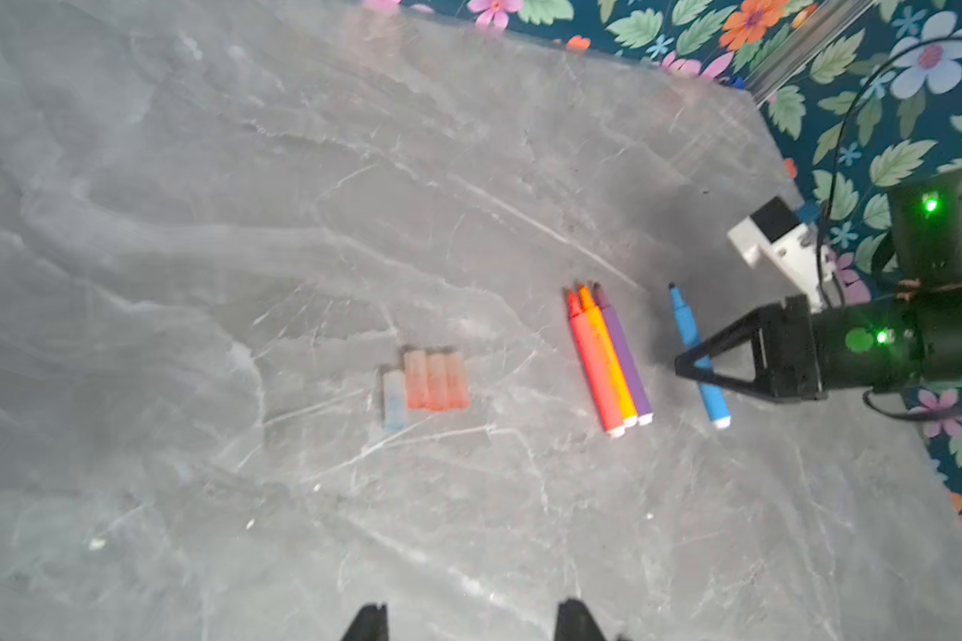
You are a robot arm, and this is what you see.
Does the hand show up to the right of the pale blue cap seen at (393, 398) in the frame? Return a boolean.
true
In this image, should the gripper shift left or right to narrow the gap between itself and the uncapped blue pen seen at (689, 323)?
right
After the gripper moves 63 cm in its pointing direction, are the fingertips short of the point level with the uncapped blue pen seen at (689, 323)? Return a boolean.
false
